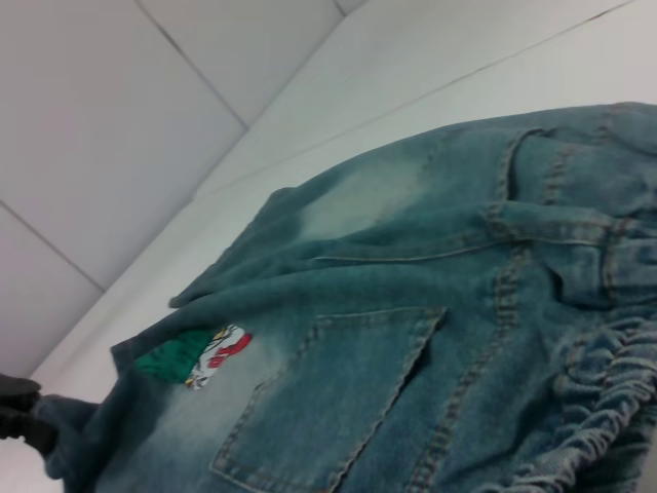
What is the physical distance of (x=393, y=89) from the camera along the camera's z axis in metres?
0.721

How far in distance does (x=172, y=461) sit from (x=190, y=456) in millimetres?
19

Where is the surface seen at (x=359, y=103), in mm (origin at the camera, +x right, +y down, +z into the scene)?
(32, -181, 779)

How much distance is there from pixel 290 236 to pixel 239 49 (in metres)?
0.703

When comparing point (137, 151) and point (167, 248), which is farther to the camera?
point (137, 151)

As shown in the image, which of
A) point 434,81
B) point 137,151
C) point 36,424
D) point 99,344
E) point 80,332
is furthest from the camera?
point 137,151

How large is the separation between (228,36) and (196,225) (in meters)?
0.430

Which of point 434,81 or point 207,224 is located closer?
point 434,81

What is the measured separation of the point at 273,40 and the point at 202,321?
32.03 inches

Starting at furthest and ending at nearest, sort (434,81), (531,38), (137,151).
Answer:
1. (137,151)
2. (434,81)
3. (531,38)

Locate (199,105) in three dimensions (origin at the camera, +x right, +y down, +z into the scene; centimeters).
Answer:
(-23.2, -24.7, 108.1)

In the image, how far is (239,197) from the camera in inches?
32.57

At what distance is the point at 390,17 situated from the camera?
1.037 metres

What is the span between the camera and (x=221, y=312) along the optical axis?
1.627 feet

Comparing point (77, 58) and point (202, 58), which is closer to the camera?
point (77, 58)

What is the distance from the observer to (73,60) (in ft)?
3.096

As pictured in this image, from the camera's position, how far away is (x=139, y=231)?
3.275 feet

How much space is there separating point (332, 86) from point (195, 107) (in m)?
0.264

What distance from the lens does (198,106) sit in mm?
1079

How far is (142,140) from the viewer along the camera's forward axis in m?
1.009

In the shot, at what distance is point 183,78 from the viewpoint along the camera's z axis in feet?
3.484

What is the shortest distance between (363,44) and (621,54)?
647 millimetres

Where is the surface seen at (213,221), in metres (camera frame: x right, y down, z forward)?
(-0.162, -0.036, 0.831)
